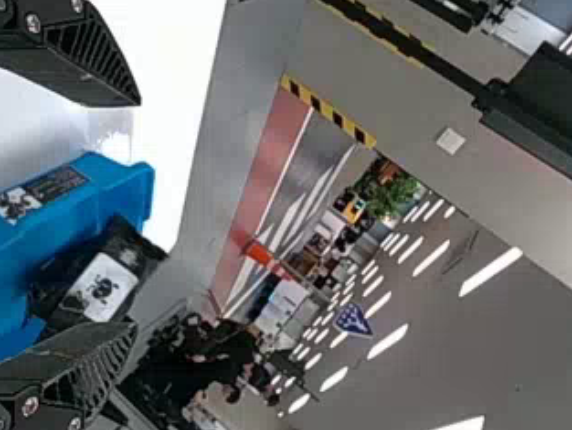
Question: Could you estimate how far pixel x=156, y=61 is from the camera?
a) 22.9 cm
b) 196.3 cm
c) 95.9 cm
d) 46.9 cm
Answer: d

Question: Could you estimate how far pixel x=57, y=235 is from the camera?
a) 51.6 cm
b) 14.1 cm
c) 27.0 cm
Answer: a

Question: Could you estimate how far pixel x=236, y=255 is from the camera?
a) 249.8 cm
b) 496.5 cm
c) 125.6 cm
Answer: b

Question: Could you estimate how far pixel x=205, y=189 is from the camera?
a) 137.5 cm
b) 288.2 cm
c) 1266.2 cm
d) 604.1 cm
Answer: b

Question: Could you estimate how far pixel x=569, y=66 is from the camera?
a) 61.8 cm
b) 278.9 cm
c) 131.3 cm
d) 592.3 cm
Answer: c

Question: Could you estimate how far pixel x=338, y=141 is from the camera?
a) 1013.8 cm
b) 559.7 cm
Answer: b

